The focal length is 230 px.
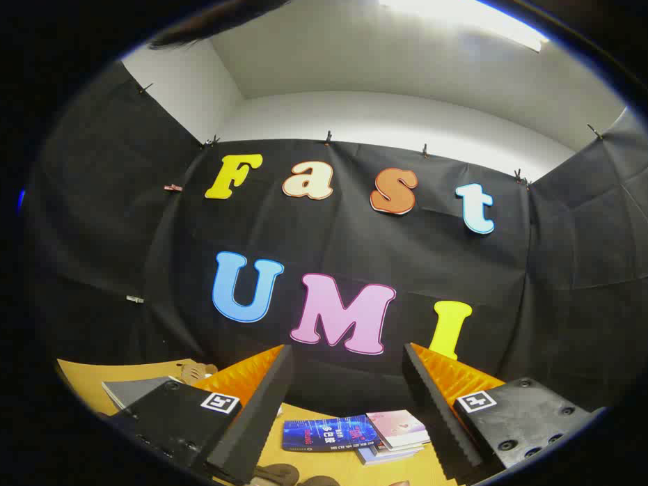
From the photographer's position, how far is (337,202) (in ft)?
3.299

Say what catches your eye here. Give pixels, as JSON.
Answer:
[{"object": "wooden table", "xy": [89, 381]}]

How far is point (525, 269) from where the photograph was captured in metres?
0.749

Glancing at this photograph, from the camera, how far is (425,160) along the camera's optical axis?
1.040 metres

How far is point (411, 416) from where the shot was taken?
1.608ft

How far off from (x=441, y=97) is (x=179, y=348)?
283.0 cm

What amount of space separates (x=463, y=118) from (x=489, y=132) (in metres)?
0.261

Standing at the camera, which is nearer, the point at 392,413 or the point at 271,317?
the point at 392,413

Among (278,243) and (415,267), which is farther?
(278,243)

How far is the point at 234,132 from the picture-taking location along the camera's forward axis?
1.754 metres

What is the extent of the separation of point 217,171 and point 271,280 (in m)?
0.867

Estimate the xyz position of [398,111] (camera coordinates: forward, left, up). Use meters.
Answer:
(1.489, -0.555, 1.234)

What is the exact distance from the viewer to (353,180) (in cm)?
104.0

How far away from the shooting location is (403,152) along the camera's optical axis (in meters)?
1.075

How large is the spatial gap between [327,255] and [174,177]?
1.168 metres

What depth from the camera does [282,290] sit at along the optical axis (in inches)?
35.25

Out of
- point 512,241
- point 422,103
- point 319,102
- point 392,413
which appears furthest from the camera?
point 319,102

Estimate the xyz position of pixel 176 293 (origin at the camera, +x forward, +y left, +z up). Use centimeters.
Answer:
(99.7, 79.0, -28.6)
